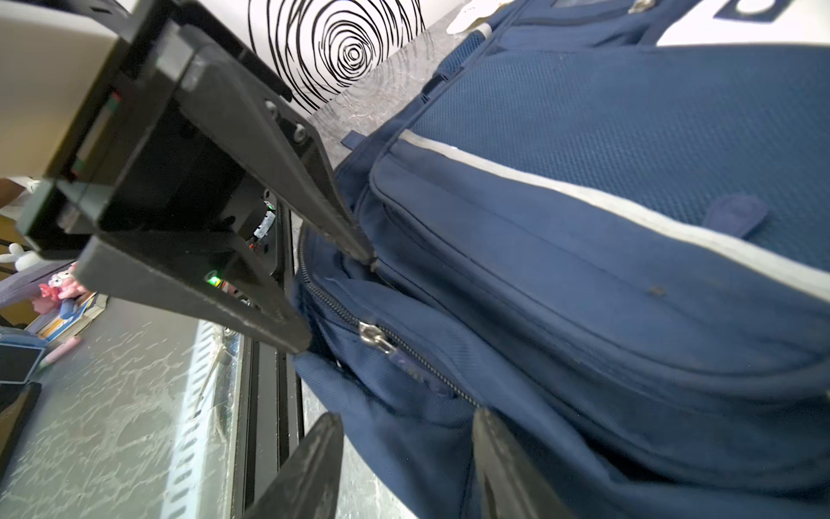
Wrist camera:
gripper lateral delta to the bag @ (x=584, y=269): 0.063m to the right
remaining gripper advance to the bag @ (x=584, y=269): 0.025m
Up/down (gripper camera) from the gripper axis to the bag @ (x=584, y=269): up
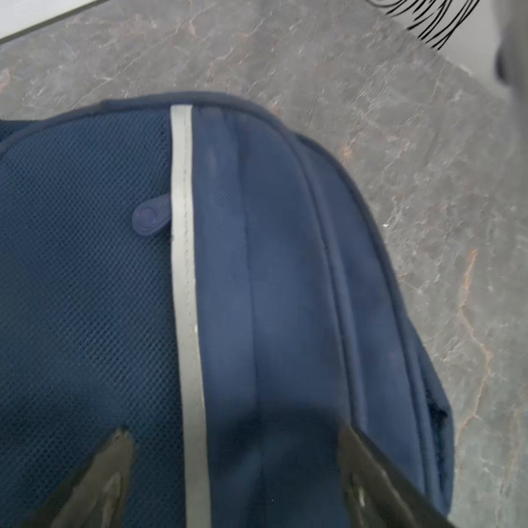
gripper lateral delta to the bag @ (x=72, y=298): 0.068m to the left
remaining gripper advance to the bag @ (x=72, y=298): 0.046m
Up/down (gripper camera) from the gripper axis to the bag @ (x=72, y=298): up
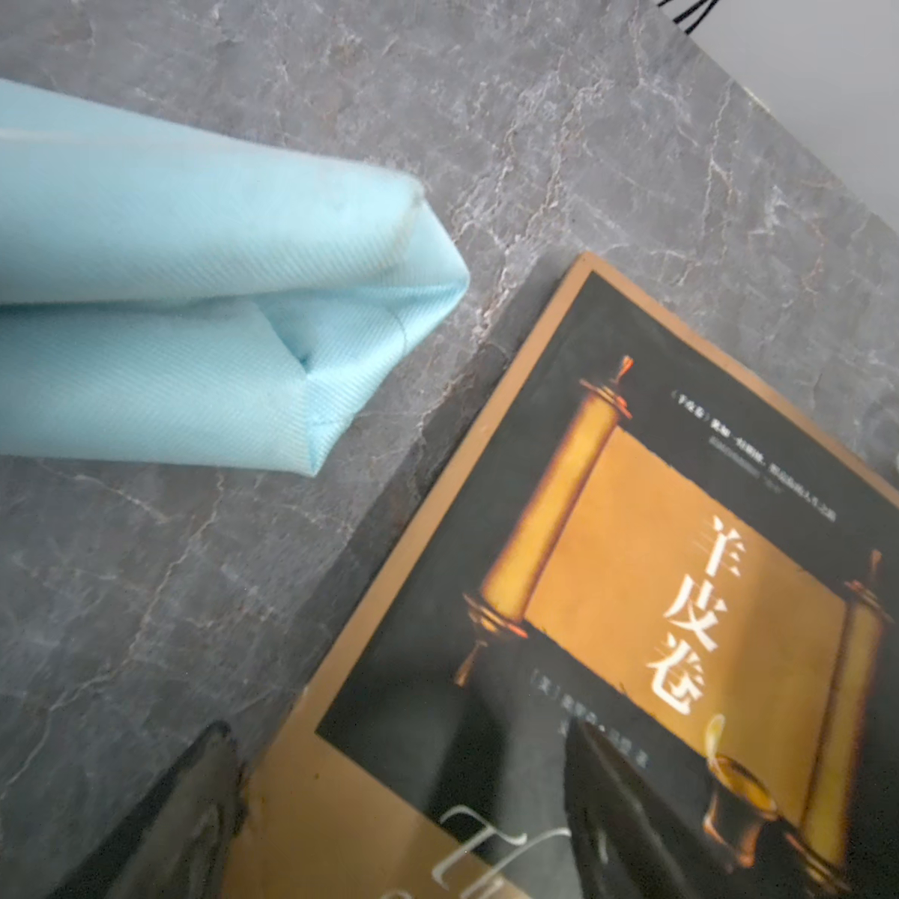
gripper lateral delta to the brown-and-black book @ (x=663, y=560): 0.069m to the right
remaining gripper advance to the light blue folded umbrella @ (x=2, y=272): 0.007m
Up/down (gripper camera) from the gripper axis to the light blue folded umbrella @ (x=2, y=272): up
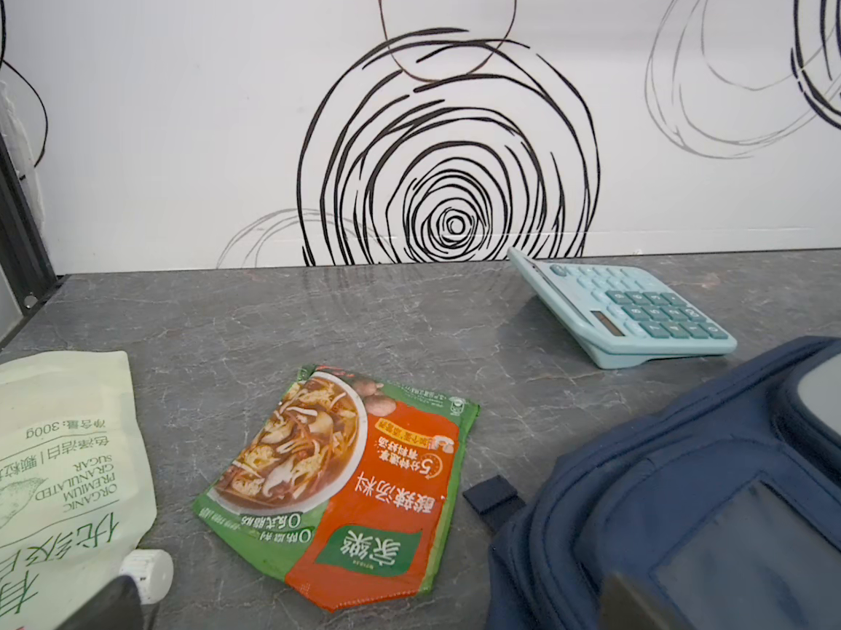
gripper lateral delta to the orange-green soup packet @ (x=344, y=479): 0.013m to the left
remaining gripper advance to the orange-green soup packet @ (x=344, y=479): 0.140m
